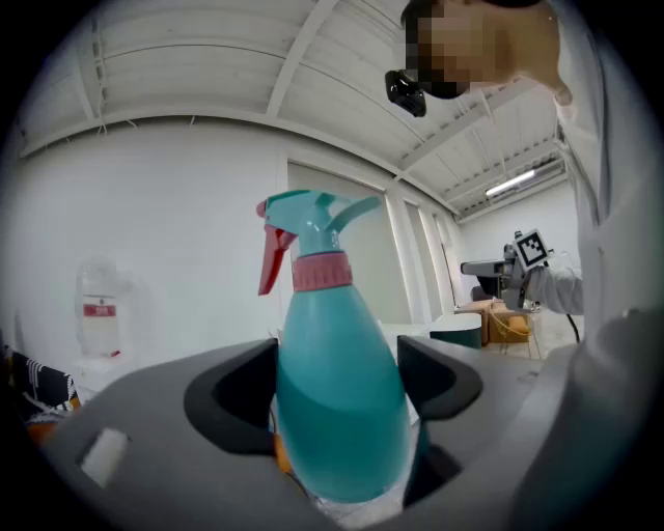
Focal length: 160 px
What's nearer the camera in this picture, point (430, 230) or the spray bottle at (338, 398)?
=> Looks like the spray bottle at (338, 398).
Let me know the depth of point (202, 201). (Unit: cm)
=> It's 82.5 cm away.
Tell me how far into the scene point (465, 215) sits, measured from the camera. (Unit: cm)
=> It's about 309.9 cm away.
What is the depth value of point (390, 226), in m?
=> The depth is 2.135 m.
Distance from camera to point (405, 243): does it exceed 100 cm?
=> Yes
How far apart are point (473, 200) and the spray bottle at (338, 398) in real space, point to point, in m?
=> Somewhere around 4.425 m.
